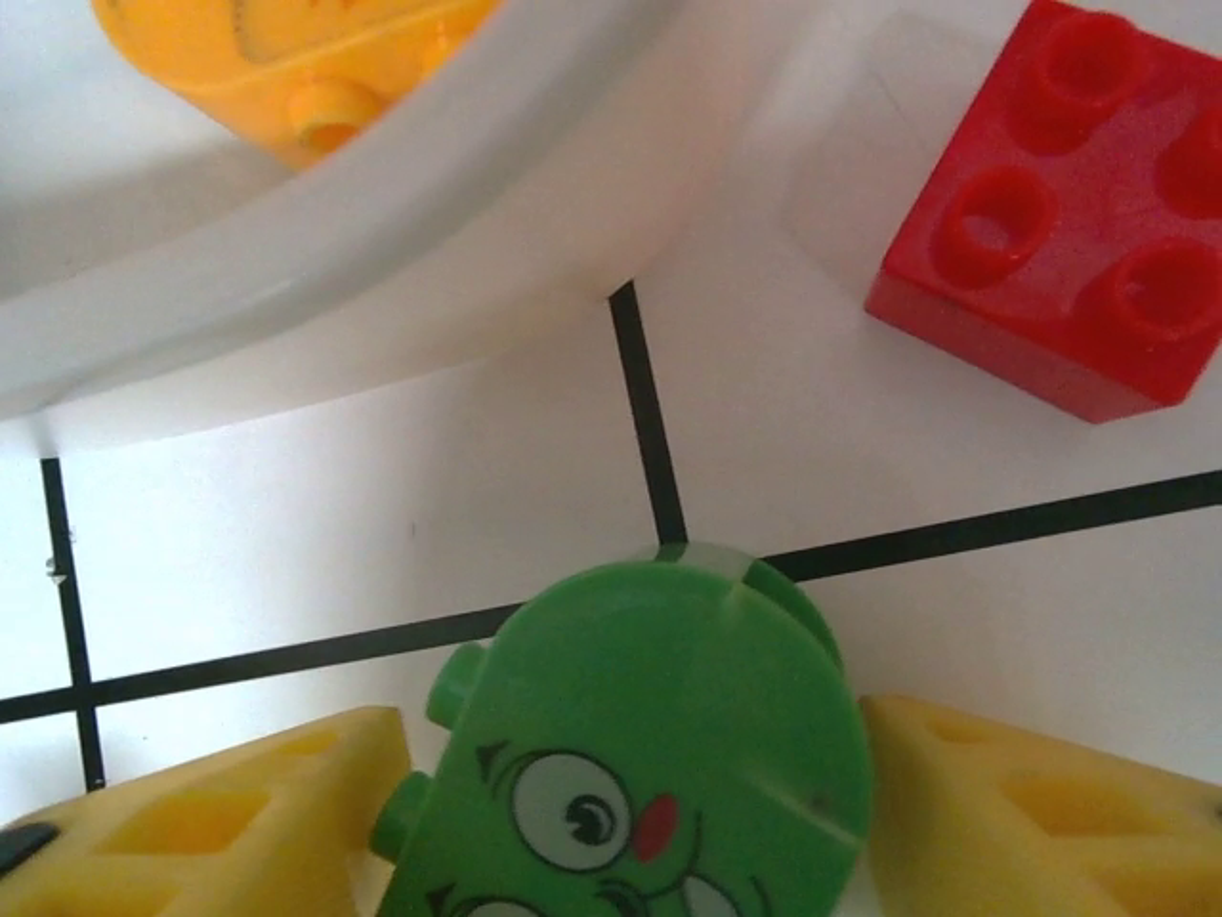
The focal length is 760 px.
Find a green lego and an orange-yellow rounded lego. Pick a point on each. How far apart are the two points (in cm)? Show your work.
Green lego: pixel (655, 755), depth ≈ 7.3 cm
Orange-yellow rounded lego: pixel (294, 75), depth ≈ 7.8 cm
Difference in the image plane ≈ 7.8 cm
Depth difference = 7.8 - 7.3 = 0.5 cm
Straight-line distance = √(difference in the image plane² + depth difference²) = √(7.8² + 0.5²) = 7.8 cm
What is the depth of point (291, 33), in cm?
7.7
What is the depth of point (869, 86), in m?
0.096
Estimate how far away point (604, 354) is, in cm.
10.3
